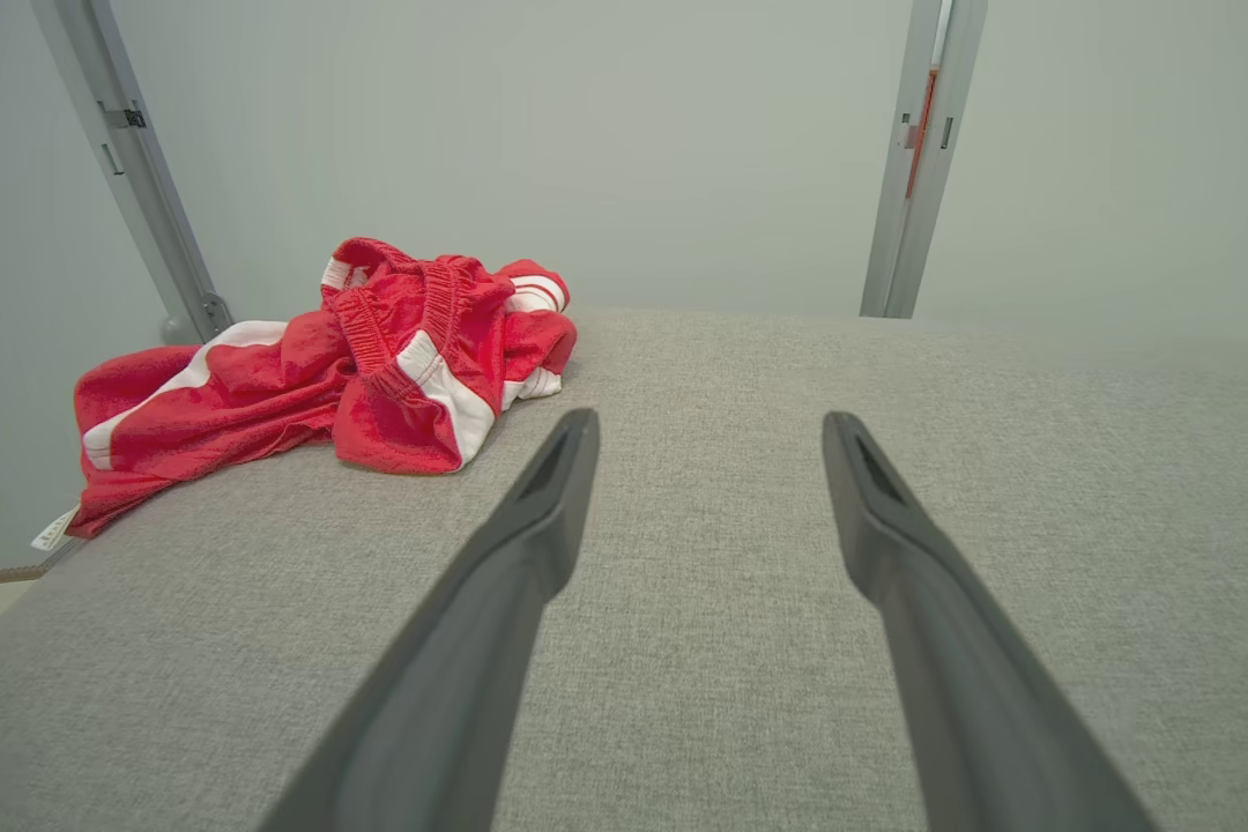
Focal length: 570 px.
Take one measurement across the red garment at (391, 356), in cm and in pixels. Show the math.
Real size ~ 29.8 cm
Endpoints: (76, 414), (571, 324)
Apparent size = sqrt((571 - 76)**2 + (414 - 324)**2) = 503 px
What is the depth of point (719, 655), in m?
0.21
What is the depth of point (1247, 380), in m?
0.39
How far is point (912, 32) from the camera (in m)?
0.63
